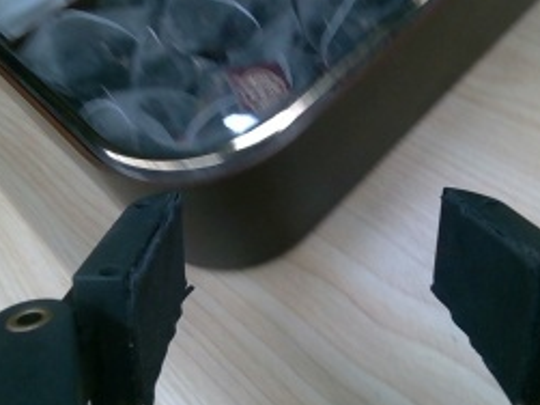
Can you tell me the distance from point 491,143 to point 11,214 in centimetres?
20.7

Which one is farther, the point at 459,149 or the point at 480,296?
the point at 459,149

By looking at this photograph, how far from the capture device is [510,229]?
80 mm

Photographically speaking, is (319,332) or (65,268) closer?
(319,332)

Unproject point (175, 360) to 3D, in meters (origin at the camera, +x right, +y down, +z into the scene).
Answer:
(-0.033, 0.055, 0.164)

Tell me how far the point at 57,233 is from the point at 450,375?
0.525 ft

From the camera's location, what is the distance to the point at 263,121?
12.7 centimetres

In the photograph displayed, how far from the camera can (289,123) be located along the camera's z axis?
12.5cm

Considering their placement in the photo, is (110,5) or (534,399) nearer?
(534,399)

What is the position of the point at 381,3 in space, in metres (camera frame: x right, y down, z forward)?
(0.039, -0.070, 0.162)

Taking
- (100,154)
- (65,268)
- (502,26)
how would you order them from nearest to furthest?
(100,154)
(65,268)
(502,26)

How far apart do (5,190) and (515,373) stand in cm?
21.3

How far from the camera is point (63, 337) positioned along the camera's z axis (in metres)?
0.062

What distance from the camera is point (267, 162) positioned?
0.128 meters

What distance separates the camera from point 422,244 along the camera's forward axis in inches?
6.82

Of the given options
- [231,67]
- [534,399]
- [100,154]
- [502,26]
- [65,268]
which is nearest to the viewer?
[534,399]

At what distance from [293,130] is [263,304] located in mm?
72

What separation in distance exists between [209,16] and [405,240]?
111 mm

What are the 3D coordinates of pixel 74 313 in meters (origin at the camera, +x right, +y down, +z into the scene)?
(-0.028, 0.016, 0.067)

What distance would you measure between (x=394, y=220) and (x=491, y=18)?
0.096 metres

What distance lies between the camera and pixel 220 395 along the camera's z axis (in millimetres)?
157

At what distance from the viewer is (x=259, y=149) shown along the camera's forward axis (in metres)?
0.124

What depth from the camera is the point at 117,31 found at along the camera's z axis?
0.596 ft
